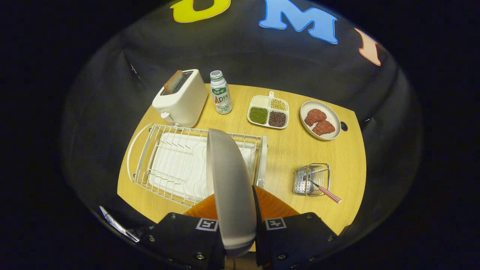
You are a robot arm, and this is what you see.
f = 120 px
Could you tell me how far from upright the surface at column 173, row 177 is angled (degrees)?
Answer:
89
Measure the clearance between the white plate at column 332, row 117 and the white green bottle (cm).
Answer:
25.5
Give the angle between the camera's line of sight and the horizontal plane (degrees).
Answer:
64
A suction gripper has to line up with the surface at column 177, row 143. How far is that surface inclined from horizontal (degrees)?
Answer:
2
